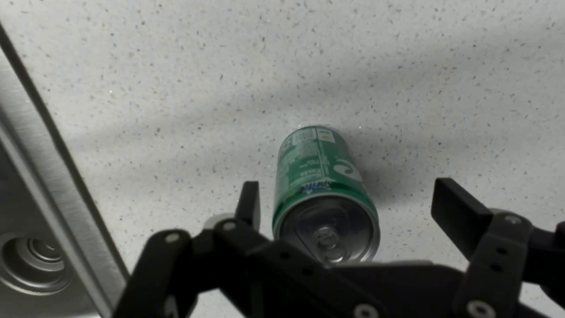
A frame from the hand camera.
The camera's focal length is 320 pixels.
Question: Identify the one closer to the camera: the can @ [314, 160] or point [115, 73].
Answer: The can @ [314, 160].

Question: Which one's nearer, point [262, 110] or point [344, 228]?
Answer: Point [344, 228].

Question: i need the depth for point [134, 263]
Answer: About 11.8 in.

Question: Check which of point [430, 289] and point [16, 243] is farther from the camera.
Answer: Point [16, 243].

